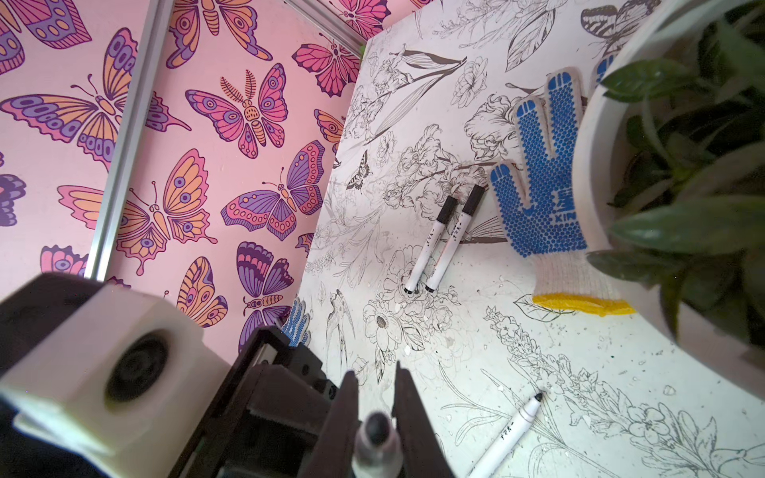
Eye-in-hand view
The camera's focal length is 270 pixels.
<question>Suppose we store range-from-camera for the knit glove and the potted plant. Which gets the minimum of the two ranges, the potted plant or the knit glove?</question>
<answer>the potted plant</answer>
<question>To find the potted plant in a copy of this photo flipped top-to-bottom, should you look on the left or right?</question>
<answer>right</answer>
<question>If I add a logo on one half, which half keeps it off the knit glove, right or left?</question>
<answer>left</answer>
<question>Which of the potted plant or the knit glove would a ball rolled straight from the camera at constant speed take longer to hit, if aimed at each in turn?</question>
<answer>the knit glove</answer>
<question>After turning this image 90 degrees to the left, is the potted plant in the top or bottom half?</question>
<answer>top</answer>
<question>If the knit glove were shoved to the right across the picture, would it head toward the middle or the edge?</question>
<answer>the edge</answer>
